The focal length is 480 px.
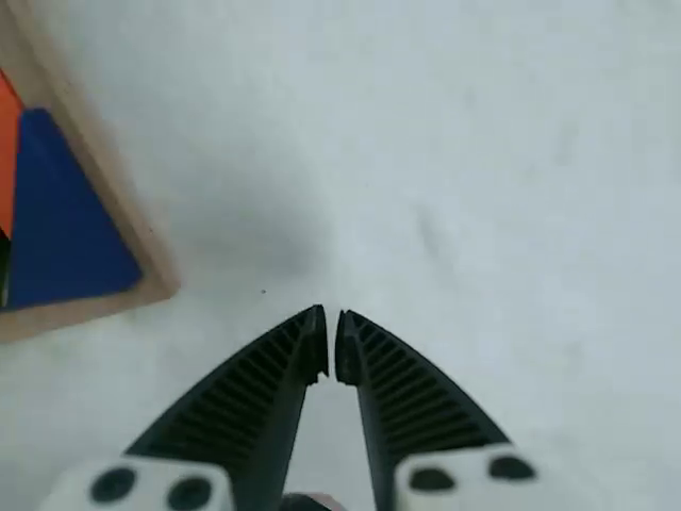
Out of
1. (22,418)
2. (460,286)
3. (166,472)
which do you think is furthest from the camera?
(22,418)

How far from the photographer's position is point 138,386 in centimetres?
17.8

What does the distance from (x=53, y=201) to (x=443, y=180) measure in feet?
0.358

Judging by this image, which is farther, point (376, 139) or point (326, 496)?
point (326, 496)

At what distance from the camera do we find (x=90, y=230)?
0.142 metres

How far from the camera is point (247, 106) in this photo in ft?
0.407

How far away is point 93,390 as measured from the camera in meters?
0.179

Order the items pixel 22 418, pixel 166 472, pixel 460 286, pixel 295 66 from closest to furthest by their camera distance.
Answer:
pixel 166 472, pixel 295 66, pixel 460 286, pixel 22 418

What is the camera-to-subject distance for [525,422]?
0.572ft

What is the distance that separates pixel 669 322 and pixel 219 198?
141mm

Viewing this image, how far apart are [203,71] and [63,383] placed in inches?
5.07

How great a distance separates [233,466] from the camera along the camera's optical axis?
81 millimetres

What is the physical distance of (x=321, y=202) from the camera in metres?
0.136

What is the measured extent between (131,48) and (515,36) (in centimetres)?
9.2

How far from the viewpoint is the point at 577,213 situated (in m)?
0.133

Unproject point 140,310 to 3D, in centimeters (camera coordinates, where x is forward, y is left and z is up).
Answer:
(15.9, 6.4, -2.0)

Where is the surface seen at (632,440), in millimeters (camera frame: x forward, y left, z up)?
(176, -108, -70)

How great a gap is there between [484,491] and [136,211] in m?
0.116

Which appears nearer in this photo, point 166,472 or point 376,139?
point 166,472

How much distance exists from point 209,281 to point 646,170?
0.127 m

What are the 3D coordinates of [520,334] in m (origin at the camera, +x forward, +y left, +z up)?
(0.155, -0.060, -0.028)

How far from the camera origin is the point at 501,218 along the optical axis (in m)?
0.135

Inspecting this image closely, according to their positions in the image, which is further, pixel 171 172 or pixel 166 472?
pixel 171 172
